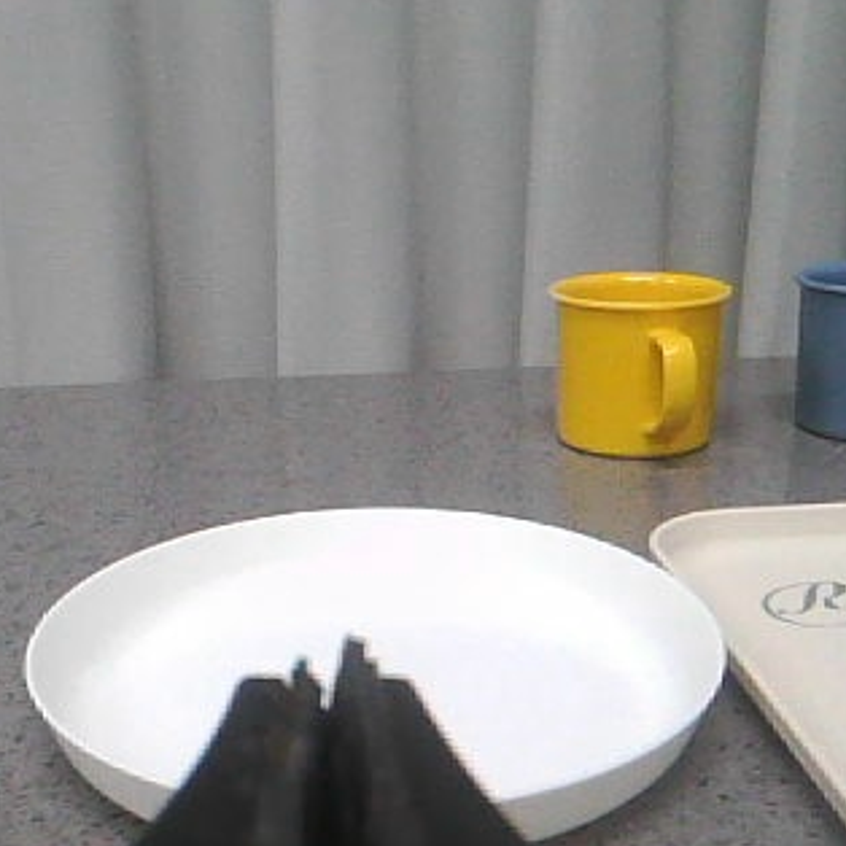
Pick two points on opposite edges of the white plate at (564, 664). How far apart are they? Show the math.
Real size ≈ 17.8 cm
Opposite edges: (28, 648), (717, 686)
Size in the image = √((717 - 28)² + (686 - 648)²) = 690 px
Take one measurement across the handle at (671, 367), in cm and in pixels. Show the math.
Real size ≈ 4.4 cm
Opposite edges: (670, 435), (673, 330)
Size in the image = √((673 - 670)² + (435 - 330)²) = 105 px
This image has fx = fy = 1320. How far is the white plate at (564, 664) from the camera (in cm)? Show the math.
Distance from the camera = focal length × real size / size in the image = 1320 × 17.8 / 690 = 34.1 cm
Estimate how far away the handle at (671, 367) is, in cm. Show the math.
Distance from the camera = focal length × real size / size in the image = 1320 × 4.4 / 105 = 55.3 cm
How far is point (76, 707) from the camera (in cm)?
34.5
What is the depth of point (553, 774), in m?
0.319
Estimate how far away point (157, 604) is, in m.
0.410
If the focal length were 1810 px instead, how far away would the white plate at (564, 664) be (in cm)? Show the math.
Distance from the camera = focal length × real size / size in the image = 1810 × 17.8 / 690 = 46.7 cm
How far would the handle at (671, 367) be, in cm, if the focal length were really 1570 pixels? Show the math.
Distance from the camera = focal length × real size / size in the image = 1570 × 4.4 / 105 = 65.8 cm
